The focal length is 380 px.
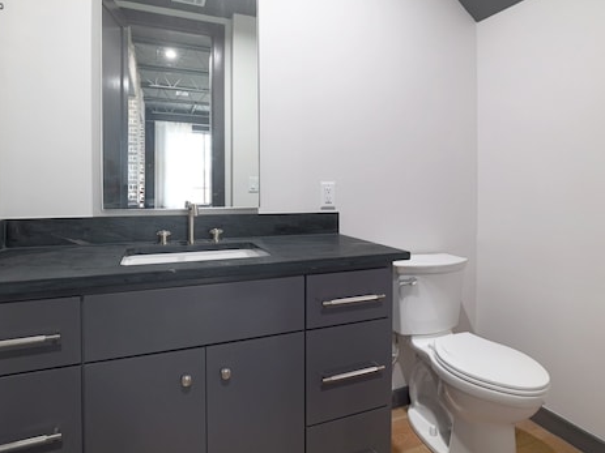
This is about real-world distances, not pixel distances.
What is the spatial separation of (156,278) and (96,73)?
0.92 metres

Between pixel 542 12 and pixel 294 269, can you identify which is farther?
pixel 542 12

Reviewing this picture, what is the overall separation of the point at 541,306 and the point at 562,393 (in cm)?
40

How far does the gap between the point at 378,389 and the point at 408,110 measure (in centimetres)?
138

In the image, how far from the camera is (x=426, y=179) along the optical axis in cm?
201

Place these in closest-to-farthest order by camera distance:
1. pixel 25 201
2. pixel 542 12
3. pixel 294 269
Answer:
pixel 294 269
pixel 25 201
pixel 542 12

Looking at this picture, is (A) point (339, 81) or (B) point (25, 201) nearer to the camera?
(B) point (25, 201)

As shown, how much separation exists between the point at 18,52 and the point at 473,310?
2444mm

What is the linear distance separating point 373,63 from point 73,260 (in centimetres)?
155

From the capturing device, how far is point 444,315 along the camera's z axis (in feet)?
5.85

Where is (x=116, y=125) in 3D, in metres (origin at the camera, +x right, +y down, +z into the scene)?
(-0.71, -0.39, 1.47)

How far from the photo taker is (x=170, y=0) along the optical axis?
1512 mm

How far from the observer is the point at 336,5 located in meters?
1.76

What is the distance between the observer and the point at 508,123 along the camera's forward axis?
192 centimetres

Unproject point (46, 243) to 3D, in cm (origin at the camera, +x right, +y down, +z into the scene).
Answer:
(-92, 6, 141)

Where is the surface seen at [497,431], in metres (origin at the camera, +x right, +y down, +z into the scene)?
(0.76, 0.80, 1.46)

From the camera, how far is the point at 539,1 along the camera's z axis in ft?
5.67

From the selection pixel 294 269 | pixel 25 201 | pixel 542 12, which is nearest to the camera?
pixel 294 269

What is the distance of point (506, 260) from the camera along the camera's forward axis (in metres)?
1.99

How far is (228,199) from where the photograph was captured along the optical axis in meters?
1.64

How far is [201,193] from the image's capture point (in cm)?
160

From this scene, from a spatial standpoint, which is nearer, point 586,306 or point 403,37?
point 586,306

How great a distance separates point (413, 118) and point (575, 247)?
983 millimetres
